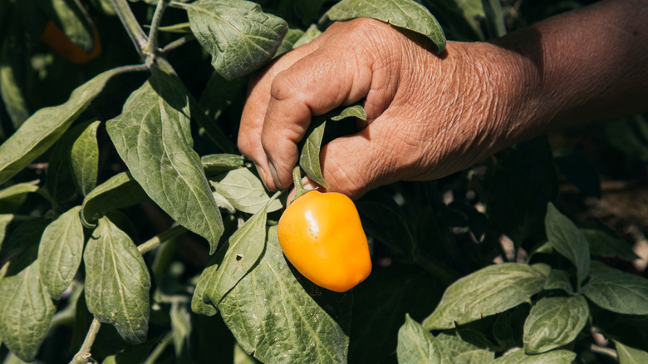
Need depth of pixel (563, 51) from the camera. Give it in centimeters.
It's roughly 34.3 cm from the lens.
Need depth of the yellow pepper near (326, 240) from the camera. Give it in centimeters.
It's roughly 27.3 cm from the lens.
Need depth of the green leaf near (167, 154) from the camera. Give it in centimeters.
It's roughly 29.4 cm from the lens.
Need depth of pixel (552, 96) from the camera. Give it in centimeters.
It's roughly 34.6 cm from the lens.
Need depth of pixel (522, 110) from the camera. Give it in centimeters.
It's roughly 33.7 cm from the lens.
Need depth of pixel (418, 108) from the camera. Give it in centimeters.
It's roughly 30.6 cm from the lens.
